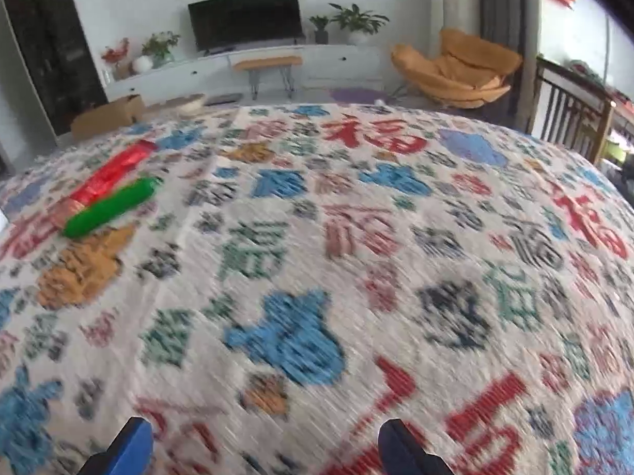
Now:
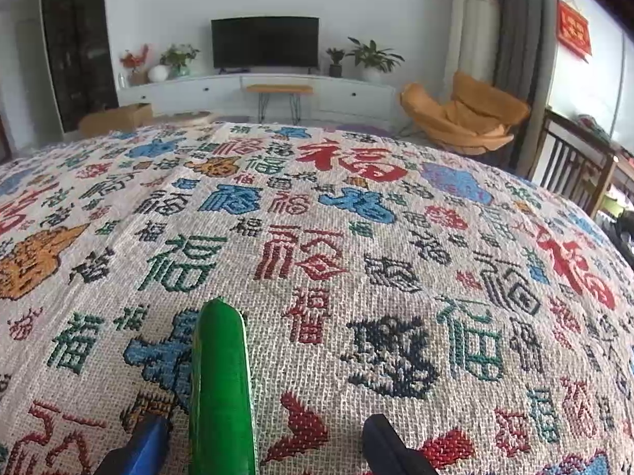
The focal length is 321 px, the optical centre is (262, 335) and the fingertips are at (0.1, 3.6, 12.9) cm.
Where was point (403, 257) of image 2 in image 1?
[444, 226]
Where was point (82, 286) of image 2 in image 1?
[156, 282]
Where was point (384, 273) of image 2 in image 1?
[432, 243]
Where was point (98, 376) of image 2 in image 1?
[202, 365]
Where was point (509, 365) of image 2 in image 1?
[545, 316]
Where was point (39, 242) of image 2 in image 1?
[88, 246]
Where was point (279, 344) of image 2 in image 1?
[362, 314]
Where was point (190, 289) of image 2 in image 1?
[269, 273]
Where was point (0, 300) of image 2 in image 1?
[62, 308]
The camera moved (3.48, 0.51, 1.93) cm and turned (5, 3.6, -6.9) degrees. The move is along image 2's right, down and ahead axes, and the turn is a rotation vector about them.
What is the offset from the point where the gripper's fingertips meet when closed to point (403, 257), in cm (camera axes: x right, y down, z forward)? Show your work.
Same point in image 1: (444, 226)
Lens distortion: too large to triangulate
Estimated depth ~ 18.9 cm
Right of the camera ~ 9.2 cm
Down from the camera ~ -5.1 cm
From the fingertips = (right, down, depth) - fingertips = (9.2, -5.1, 18.9) - (0.1, 3.6, 12.9) = (9.1, -8.7, 6.0) cm
Between the fingers? no
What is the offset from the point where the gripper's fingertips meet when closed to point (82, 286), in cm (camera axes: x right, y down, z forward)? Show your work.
Same point in image 1: (156, 282)
Lens distortion: too large to triangulate
Estimated depth ~ 17.6 cm
Right of the camera ~ -11.2 cm
Down from the camera ~ -3.1 cm
From the fingertips = (right, down, depth) - fingertips = (-11.2, -3.1, 17.6) - (0.1, 3.6, 12.9) = (-11.3, -6.7, 4.7) cm
Between the fingers? no
